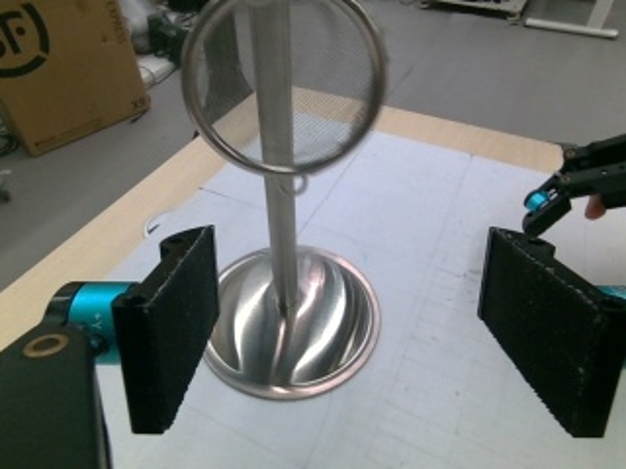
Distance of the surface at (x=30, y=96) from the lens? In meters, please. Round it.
approx. 1.51 m
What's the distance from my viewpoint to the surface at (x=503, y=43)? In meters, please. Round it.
approx. 2.41 m
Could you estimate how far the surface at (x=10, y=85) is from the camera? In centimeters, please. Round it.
approx. 145 cm
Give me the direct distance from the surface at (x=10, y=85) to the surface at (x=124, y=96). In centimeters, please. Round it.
approx. 41 cm
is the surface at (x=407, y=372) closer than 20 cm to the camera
no
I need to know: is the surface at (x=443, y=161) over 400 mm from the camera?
yes
